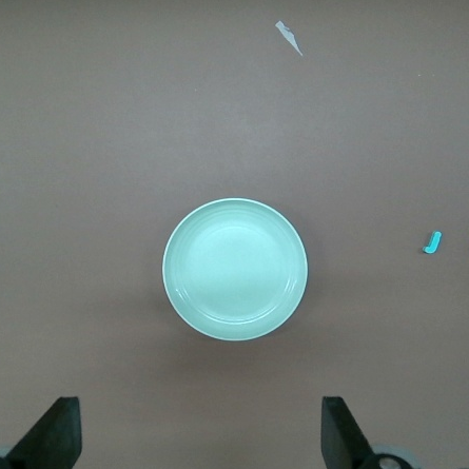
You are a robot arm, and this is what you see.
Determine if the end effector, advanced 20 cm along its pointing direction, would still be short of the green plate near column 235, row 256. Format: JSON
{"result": true}
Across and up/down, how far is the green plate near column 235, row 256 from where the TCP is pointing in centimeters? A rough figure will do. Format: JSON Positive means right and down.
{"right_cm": 2, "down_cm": -2}
